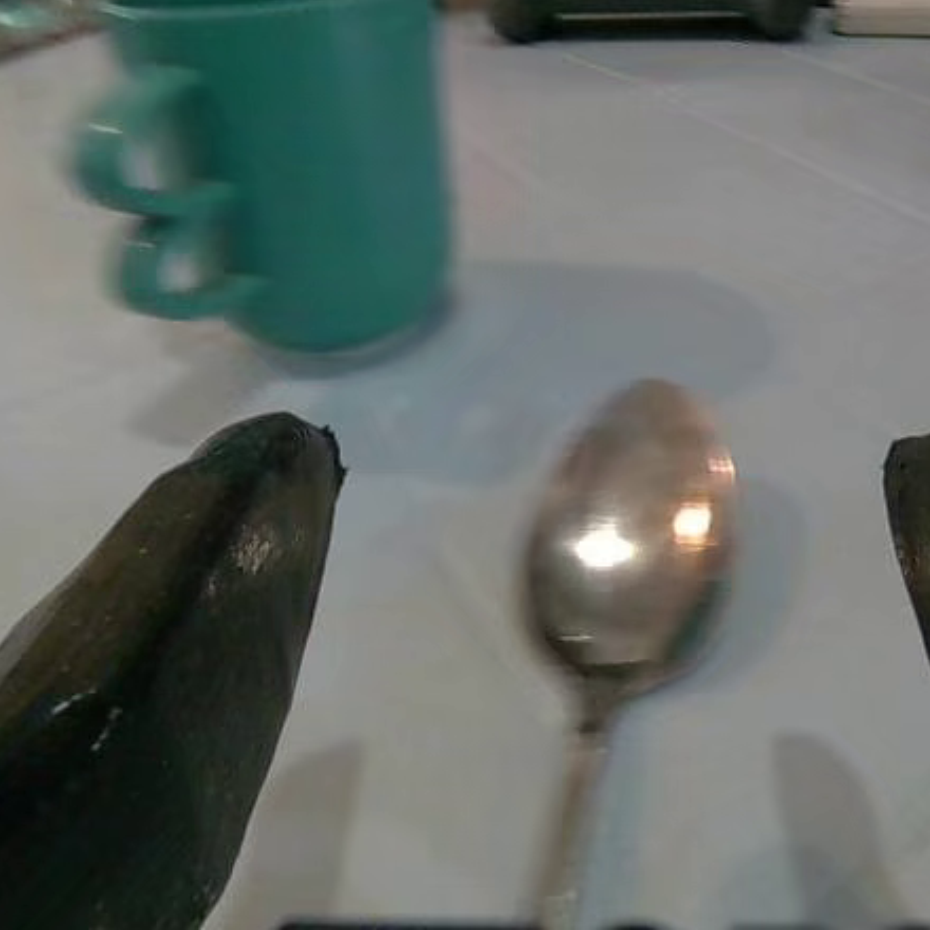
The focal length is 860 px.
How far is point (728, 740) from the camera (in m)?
0.145
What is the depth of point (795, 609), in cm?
16.6
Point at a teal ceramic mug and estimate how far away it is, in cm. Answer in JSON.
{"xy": [290, 151], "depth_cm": 19.4}
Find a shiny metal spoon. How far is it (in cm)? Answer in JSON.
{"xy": [626, 537], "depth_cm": 15.3}
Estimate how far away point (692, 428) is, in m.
0.173
